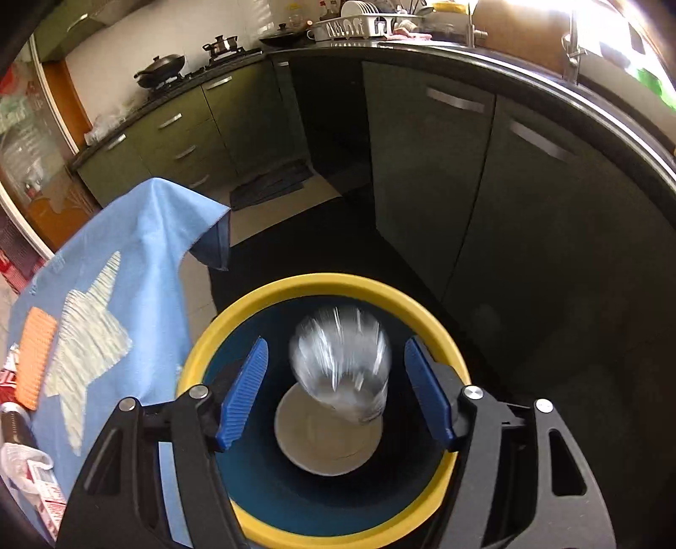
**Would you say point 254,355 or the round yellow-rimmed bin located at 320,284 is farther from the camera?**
the round yellow-rimmed bin located at 320,284

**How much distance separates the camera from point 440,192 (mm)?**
539 millimetres.

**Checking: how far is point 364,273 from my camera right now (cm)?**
I'd say 96.5 centimetres.

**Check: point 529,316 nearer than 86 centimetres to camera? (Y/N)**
Y

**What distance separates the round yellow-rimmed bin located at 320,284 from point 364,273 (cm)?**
Roughly 76.4 centimetres.

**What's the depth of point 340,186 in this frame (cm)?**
114.4 centimetres from the camera.

